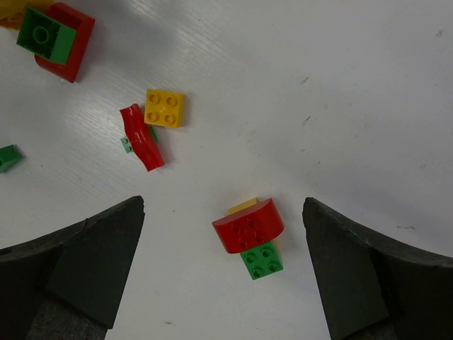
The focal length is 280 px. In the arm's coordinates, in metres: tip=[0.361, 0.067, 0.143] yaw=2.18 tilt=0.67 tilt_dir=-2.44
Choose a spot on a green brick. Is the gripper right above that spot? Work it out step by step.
Green brick: at (47, 38)
Going straight down, the gripper lands at: (237, 160)
Offset right in the picture ~ -0.152 m
Offset up in the picture ~ 0.107 m
Picture right, in the arm's axes = (cos(yaw), sin(yaw)) = (cos(2.18), sin(2.18)) = (-0.572, 0.820)
Picture up, in the arm's axes = (-sin(yaw), cos(yaw)) = (-0.820, -0.572)
Move = offset right * picture right + offset up * picture up = -0.152 * (-0.572, 0.820) + 0.107 * (-0.820, -0.572) = (-0.001, -0.186) m
Goal = tip + move = (0.361, 0.067) + (-0.001, -0.186) = (0.360, -0.119) m
Distance to move = sqrt((-0.001)**2 + (-0.186)**2) = 0.186 m
Lined up (within 0.02 m)? 0.186 >= 0.02, so no
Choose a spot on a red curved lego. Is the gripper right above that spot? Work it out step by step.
Red curved lego: at (249, 228)
Going straight down, the gripper lands at: (237, 160)
Offset right in the picture ~ 0.013 m
Offset up in the picture ~ -0.057 m
Picture right, in the arm's axes = (cos(yaw), sin(yaw)) = (cos(2.18), sin(2.18)) = (-0.572, 0.820)
Picture up, in the arm's axes = (-sin(yaw), cos(yaw)) = (-0.820, -0.572)
Move = offset right * picture right + offset up * picture up = 0.013 * (-0.572, 0.820) + (-0.057) * (-0.820, -0.572) = (0.039, 0.043) m
Goal = tip + move = (0.361, 0.067) + (0.039, 0.043) = (0.400, 0.110) m
Distance to move = sqrt(0.039**2 + 0.043**2) = 0.058 m
Lined up (within 0.02 m)? 0.058 >= 0.02, so no
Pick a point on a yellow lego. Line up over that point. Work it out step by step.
Yellow lego: at (164, 108)
Going straight down, the gripper lands at: (237, 160)
Offset right in the picture ~ -0.065 m
Offset up in the picture ~ 0.052 m
Picture right, in the arm's axes = (cos(yaw), sin(yaw)) = (cos(2.18), sin(2.18)) = (-0.572, 0.820)
Picture up, in the arm's axes = (-sin(yaw), cos(yaw)) = (-0.820, -0.572)
Move = offset right * picture right + offset up * picture up = -0.065 * (-0.572, 0.820) + 0.052 * (-0.820, -0.572) = (-0.005, -0.083) m
Goal = tip + move = (0.361, 0.067) + (-0.005, -0.083) = (0.356, -0.016) m
Distance to move = sqrt((-0.005)**2 + (-0.083)**2) = 0.083 m
Lined up before moving (within 0.02 m)? 0.083 >= 0.02, so no
